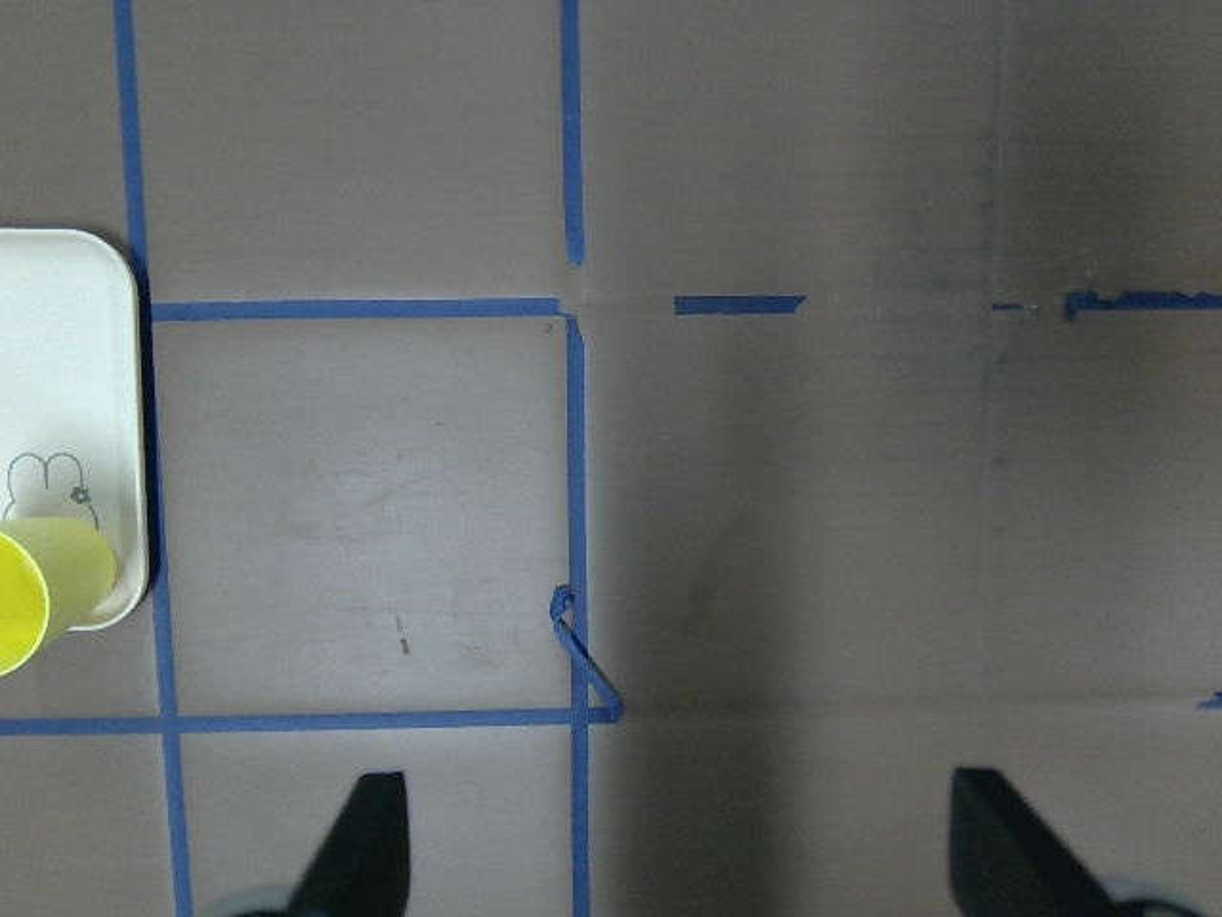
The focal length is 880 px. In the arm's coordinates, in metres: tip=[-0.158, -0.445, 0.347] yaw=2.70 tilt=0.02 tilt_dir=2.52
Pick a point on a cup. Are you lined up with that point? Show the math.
Cup: at (58, 562)
Going straight down, the gripper lands at: (623, 495)
Gap right in the image ≈ -0.284 m
Gap up in the image ≈ -0.019 m
Image right, in the arm's axes = (cos(yaw), sin(yaw)) = (cos(2.70), sin(2.70)) = (-0.904, 0.427)
Image up, in the arm's axes = (-sin(yaw), cos(yaw)) = (-0.427, -0.904)
Move = gap right · image right + gap up · image up = -0.284 · (-0.904, 0.427) + (-0.019) · (-0.427, -0.904) = (0.265, -0.104) m
Goal = tip + move = (-0.158, -0.445) + (0.265, -0.104) = (0.107, -0.549) m
Distance to move = √(0.265² + (-0.104)²) = 0.285 m
Lined up (within 0.02 m)? 0.285 ≥ 0.02, so no
